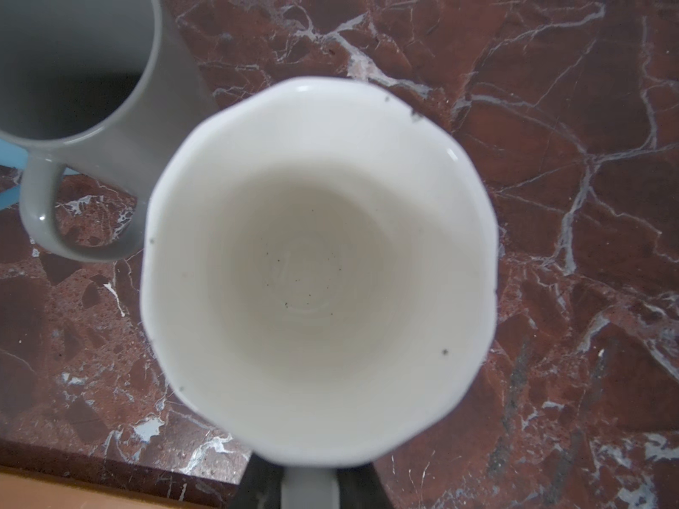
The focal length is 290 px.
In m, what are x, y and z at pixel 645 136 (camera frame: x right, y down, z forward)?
(0.220, -0.081, 0.240)

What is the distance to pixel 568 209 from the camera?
23.1 cm

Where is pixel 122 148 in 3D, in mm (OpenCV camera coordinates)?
(-85, -39, 103)

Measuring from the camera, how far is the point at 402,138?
0.242 ft

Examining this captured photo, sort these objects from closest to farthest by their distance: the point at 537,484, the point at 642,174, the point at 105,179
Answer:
the point at 105,179 → the point at 537,484 → the point at 642,174

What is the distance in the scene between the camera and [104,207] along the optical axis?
0.644 feet

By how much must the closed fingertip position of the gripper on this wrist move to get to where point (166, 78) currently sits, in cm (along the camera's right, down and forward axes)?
(-5.2, -11.3, 0.8)

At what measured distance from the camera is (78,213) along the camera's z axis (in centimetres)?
19.4

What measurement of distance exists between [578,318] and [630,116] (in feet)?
0.47

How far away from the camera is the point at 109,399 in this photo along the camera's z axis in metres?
0.19

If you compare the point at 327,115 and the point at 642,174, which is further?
the point at 642,174

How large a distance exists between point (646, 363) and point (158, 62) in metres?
0.34

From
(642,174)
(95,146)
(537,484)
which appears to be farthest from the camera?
(642,174)

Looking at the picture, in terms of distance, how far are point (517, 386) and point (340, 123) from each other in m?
0.22

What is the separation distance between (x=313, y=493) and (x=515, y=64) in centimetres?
28.5

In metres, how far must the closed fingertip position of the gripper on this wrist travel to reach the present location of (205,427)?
0.15

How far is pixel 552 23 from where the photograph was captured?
239 millimetres

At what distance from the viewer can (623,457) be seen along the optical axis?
0.730 ft

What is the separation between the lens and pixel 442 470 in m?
0.21

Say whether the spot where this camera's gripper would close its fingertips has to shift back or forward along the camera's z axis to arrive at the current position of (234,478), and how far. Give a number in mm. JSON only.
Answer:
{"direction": "forward", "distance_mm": 100}

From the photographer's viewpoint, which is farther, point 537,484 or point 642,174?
point 642,174

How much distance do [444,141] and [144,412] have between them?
24.2cm

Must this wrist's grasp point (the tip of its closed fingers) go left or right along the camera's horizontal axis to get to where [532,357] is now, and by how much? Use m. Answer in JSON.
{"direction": "right", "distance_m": 0.147}

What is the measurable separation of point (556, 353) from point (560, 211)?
96 mm

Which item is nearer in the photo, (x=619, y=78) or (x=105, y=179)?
(x=105, y=179)

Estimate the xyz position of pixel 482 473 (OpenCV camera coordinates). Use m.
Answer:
(0.097, 0.142, 0.212)

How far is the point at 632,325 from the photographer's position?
9.03 inches
